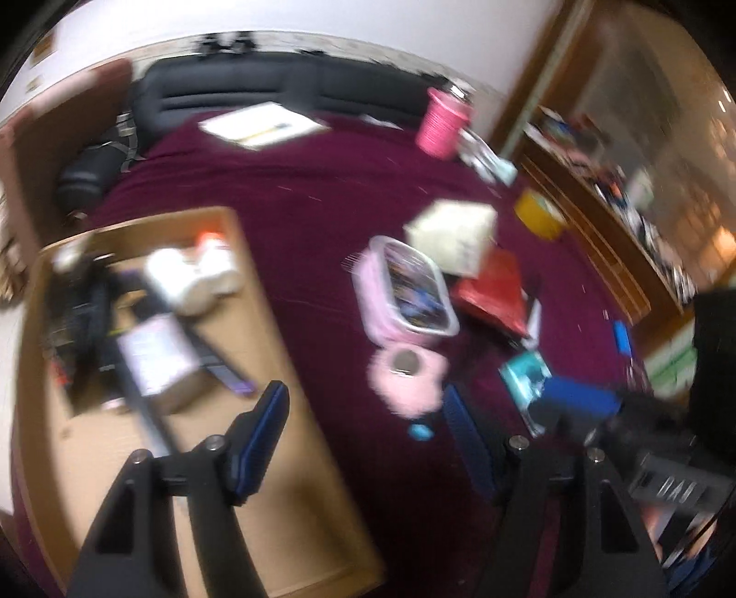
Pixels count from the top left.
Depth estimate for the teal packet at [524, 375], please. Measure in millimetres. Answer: 224 mm
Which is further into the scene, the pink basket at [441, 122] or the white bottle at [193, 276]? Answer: The pink basket
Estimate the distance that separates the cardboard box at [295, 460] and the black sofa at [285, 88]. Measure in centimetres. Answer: 144.5 cm
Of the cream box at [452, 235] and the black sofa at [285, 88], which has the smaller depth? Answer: The cream box
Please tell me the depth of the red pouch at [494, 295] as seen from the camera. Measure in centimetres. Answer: 25.0 cm
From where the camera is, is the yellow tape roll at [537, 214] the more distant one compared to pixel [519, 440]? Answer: Yep
